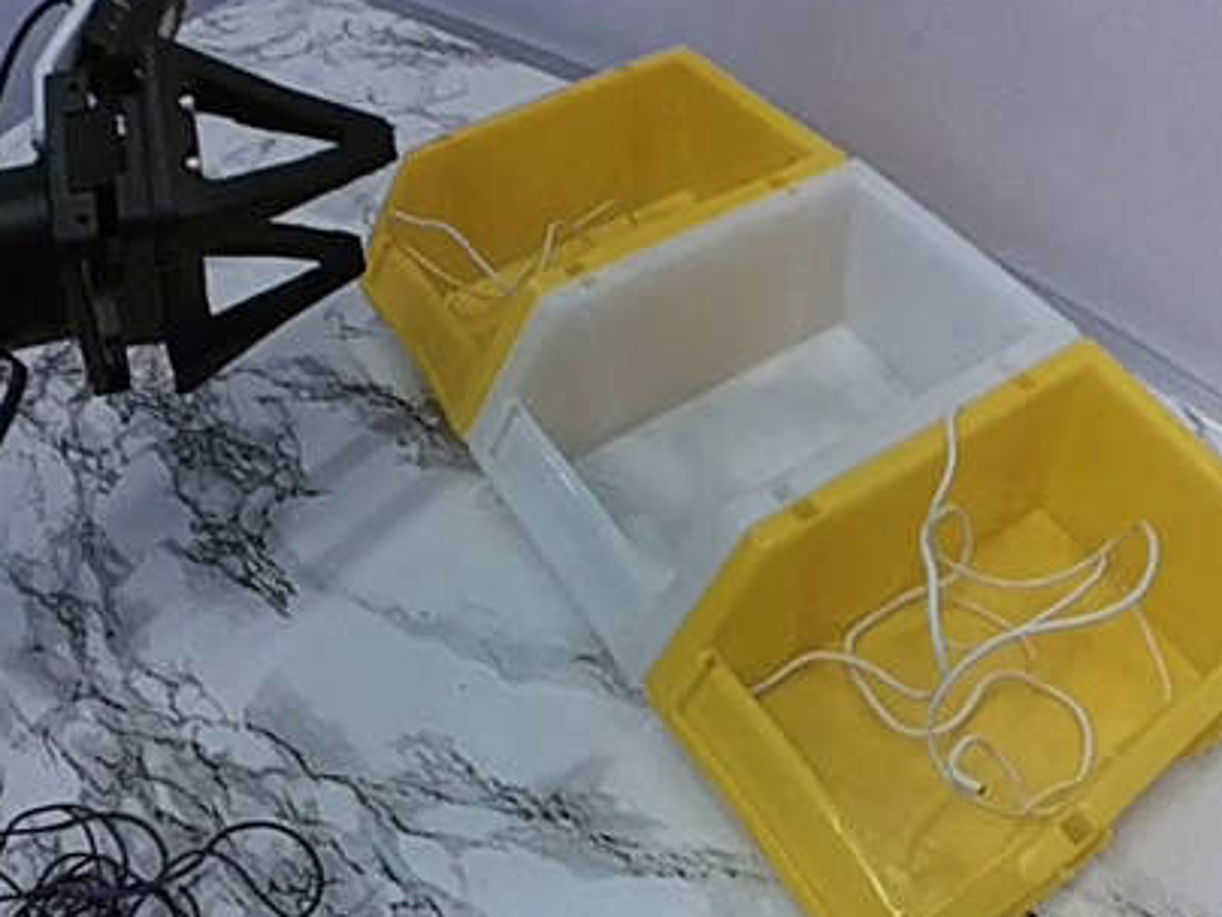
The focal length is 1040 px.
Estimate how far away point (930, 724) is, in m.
0.326
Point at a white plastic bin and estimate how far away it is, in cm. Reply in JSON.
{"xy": [727, 367], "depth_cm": 41.4}
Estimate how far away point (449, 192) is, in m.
0.429
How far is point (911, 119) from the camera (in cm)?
45.4
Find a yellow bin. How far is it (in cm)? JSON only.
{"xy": [545, 192], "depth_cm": 45.3}
